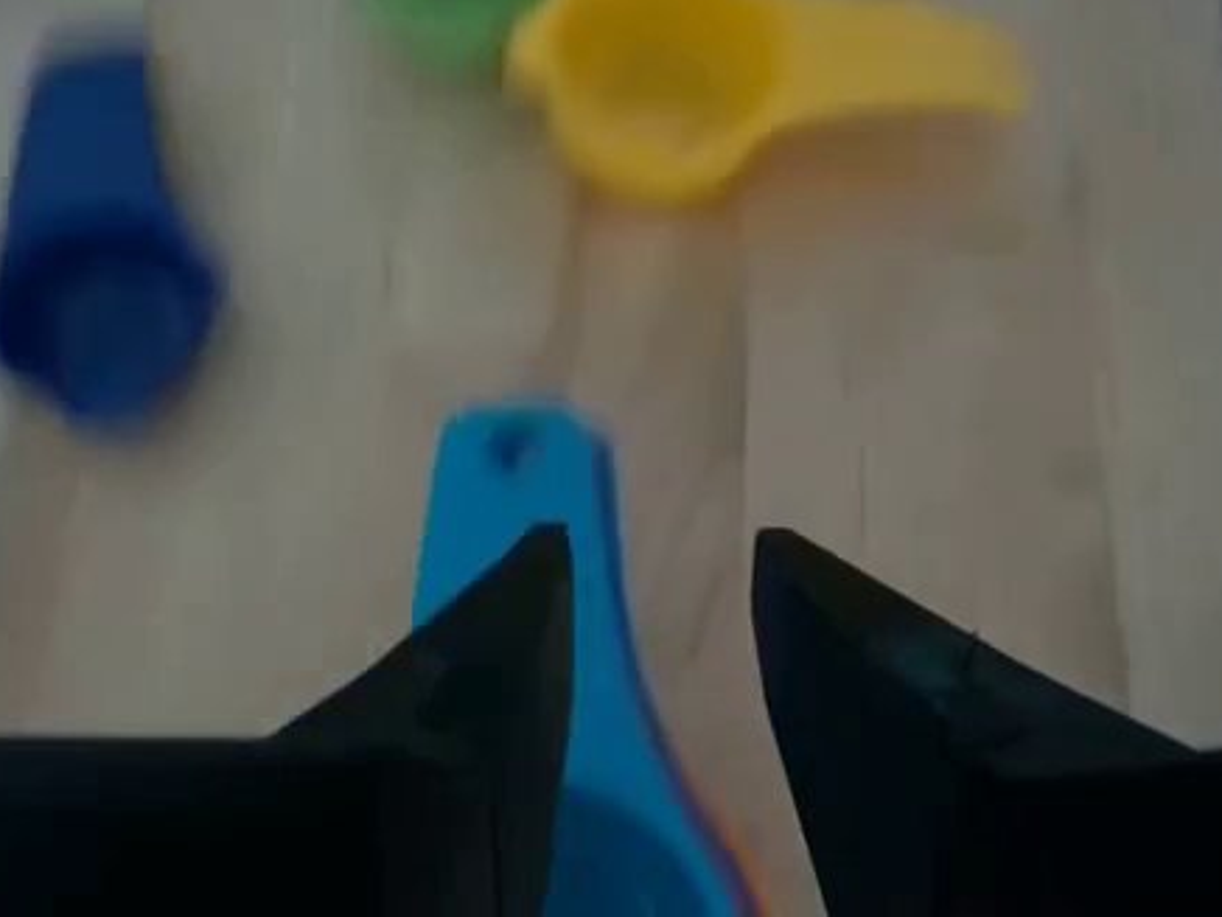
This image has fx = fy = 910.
Pushed sideways the short way to the frame's border, which border does the blue cup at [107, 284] hit, left or right?
Left.
If the left and right halves of the photo were swapped, would the blue cup end up in the left half?
No.
